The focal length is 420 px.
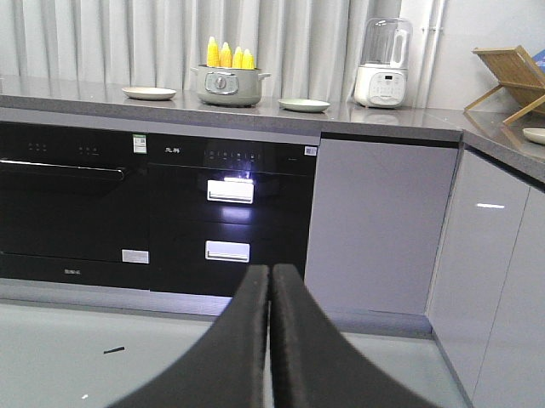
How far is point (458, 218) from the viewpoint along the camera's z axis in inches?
55.63

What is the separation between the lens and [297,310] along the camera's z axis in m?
0.091

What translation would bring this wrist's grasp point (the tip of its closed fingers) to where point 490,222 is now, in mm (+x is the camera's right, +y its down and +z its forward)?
(517, 44, 893)

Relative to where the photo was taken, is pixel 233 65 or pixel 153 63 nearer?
pixel 233 65

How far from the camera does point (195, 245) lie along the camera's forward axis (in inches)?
61.87

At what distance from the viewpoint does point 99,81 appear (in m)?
2.056

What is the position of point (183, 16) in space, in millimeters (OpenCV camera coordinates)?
(-398, -788, 1914)

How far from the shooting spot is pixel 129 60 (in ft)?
6.514

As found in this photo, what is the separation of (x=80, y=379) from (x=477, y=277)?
1.264 metres

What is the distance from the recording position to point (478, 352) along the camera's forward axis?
4.080ft

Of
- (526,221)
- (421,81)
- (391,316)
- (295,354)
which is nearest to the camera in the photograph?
(295,354)

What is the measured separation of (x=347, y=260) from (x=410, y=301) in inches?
12.05

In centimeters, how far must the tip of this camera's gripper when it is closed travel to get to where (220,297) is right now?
157.3

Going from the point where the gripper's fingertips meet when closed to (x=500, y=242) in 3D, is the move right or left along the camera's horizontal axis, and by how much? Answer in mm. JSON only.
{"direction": "right", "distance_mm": 512}

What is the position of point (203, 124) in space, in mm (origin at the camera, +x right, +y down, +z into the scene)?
(-226, -222, 1407)

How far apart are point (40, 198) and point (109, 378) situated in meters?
0.684

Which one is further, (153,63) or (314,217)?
(153,63)

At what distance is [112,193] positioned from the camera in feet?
5.048

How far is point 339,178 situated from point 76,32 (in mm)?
1467

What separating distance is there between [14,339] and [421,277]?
1.481 meters

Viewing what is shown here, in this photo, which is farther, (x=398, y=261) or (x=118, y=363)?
(x=398, y=261)

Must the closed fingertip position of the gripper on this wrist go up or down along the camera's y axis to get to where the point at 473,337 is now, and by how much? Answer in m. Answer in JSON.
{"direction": "down", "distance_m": 0.409}

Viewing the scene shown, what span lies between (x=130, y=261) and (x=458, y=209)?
1.199m

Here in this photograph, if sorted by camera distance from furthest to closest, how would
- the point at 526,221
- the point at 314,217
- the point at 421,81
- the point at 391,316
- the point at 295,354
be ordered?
the point at 421,81 > the point at 391,316 > the point at 314,217 > the point at 526,221 > the point at 295,354

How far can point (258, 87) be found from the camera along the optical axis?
1626 mm

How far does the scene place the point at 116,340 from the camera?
1549 mm

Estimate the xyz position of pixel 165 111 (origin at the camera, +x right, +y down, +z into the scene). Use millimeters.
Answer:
(-350, -262, 1397)
